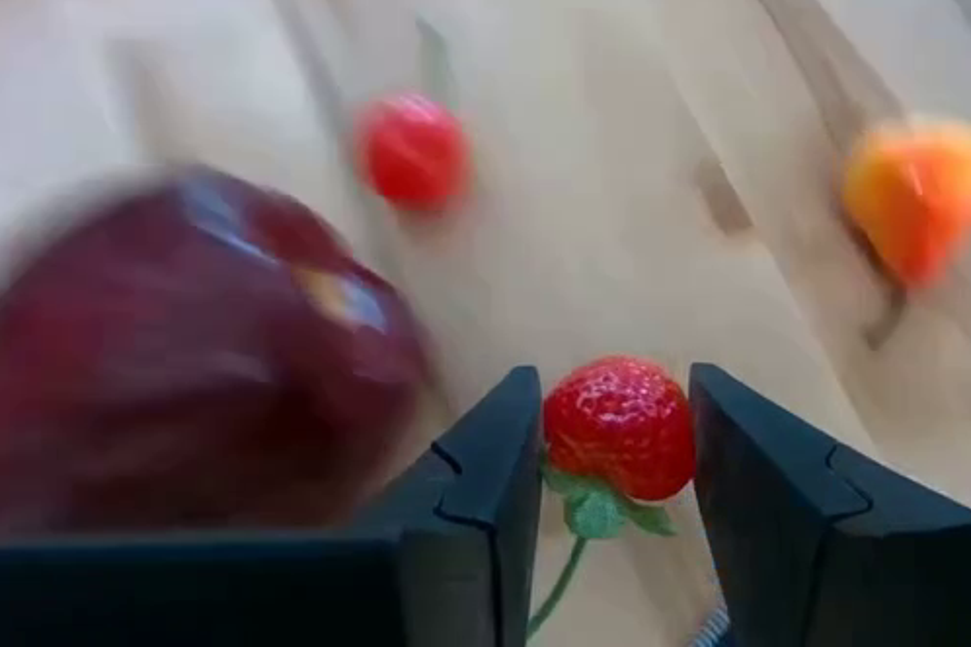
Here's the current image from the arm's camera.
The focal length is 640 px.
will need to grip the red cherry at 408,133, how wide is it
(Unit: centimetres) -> 2.5
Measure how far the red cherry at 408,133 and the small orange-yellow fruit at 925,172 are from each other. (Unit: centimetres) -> 11.4
